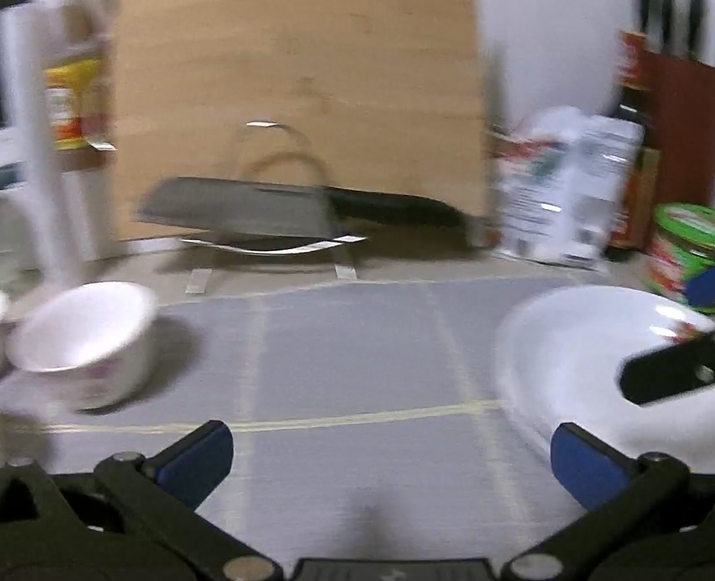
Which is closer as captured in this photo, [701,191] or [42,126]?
[42,126]

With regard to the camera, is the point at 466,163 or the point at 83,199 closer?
the point at 466,163

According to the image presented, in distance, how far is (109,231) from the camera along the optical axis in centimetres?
50.2

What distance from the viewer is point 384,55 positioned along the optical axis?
0.408 metres

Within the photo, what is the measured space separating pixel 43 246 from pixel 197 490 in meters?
0.428

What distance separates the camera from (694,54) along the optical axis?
41.7 cm

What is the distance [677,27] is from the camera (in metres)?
0.416

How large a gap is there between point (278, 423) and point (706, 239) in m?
0.382

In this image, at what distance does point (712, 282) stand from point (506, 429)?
0.494 ft

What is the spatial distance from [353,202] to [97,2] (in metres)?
0.378

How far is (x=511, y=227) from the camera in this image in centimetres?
47.2

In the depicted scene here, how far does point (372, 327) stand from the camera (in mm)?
382

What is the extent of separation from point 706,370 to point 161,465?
15.7cm

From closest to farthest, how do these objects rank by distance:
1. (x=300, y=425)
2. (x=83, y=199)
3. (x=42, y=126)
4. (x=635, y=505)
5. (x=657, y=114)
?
(x=635, y=505), (x=300, y=425), (x=42, y=126), (x=657, y=114), (x=83, y=199)

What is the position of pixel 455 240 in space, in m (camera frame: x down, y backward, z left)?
(-0.053, -0.513, -0.104)

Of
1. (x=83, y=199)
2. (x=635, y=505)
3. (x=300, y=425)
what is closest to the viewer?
(x=635, y=505)

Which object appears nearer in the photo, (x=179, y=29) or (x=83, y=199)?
(x=179, y=29)

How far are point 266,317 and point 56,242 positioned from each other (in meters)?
0.239

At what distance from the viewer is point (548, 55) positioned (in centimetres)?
47.2

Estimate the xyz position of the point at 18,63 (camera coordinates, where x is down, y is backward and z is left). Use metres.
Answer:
(-0.205, -0.327, 0.308)

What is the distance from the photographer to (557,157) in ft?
1.391

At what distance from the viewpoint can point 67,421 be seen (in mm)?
291

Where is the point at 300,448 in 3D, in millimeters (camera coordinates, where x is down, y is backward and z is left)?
(93, -276, 35)
